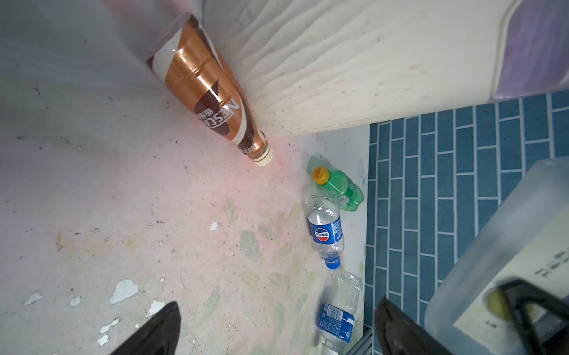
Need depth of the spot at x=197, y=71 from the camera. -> The depth is 17.6 centimetres.
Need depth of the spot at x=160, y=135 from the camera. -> The depth is 20.7 centimetres.
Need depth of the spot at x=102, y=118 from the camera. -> The depth is 17.4 centimetres.
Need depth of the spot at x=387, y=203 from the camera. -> The depth is 67.8 centimetres.
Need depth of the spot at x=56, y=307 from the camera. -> The depth is 15.2 centimetres.
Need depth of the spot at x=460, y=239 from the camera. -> The depth is 54.2 centimetres.
